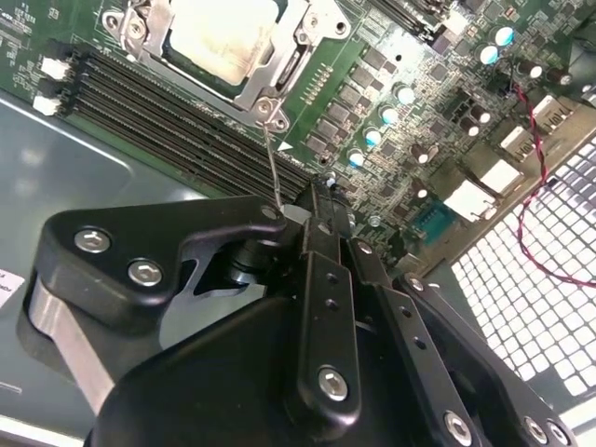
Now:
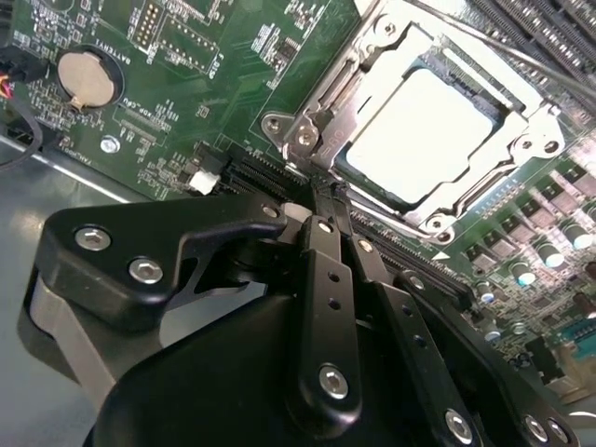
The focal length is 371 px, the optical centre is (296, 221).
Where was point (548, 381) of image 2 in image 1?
[397, 261]
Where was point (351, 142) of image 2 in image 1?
[171, 29]
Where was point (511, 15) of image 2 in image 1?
out of view
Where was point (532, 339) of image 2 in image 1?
[392, 234]
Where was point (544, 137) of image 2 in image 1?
[327, 16]
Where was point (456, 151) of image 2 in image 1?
[258, 32]
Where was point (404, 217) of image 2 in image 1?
[235, 102]
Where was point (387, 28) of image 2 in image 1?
out of view
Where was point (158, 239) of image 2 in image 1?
on the gripper
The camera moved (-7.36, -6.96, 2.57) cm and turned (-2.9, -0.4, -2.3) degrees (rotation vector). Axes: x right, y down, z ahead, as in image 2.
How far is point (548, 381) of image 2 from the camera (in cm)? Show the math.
Same point in image 1: (397, 261)
Lens distortion: small
Without the rotation = (397, 261) rotated by (2.9, 0.4, 2.3) degrees = (398, 246)
Disparity in x = 398 − 548 = -150 px
Pixels from centre = 398 − 296 = 102 px
Depth = (focal length × move right − pixels from centre × move ahead) ÷ disparity = (371 × (-7.36) − 102 × 2.57) ÷ (-150) = (-2730.56 − 262.14) ÷ (-150) = -2992.7 ÷ (-150) = 20.0 cm
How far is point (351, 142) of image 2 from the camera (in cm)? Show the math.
Same point in image 1: (171, 29)
Lens distortion: small
Without the rotation = (171, 29) rotated by (2.9, 0.4, 2.3) degrees = (179, 0)
Disparity in x = 179 − 351 = -172 px
Pixels from centre = 179 − 296 = -117 px
Depth = (focal length × move right − pixels from centre × move ahead) ÷ disparity = (371 × (-7.36) − (-117) × 2.57) ÷ (-172) = (-2730.56 − (-300.69)) ÷ (-172) = -2429.87 ÷ (-172) = 14.1 cm
